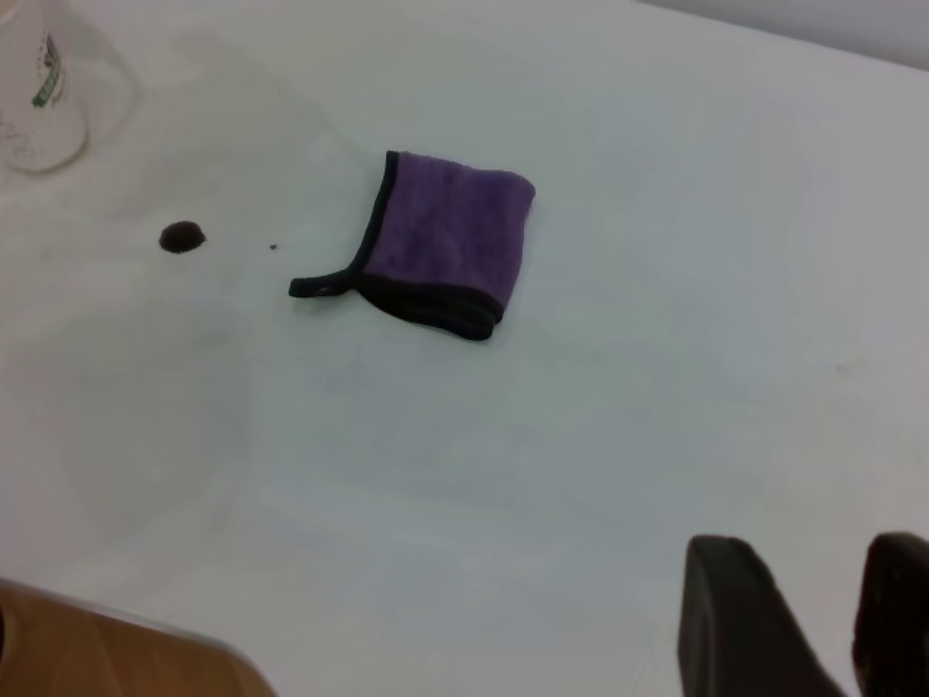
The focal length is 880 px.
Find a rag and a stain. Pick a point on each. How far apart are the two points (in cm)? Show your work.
Rag: at (443, 240), depth ≈ 57.5 cm
Stain: at (182, 237), depth ≈ 57.6 cm
Gap across the image ≈ 16.9 cm
Depth gap = 57.6 − 57.5 = 0.1 cm
Total distance = √(gap across the image² + depth gap²) = √(16.9² + 0.1²) = 16.9 cm
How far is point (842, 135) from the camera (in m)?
0.674
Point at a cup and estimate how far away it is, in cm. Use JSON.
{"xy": [45, 89], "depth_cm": 53.8}
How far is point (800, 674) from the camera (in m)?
0.087
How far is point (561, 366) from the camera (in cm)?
54.5
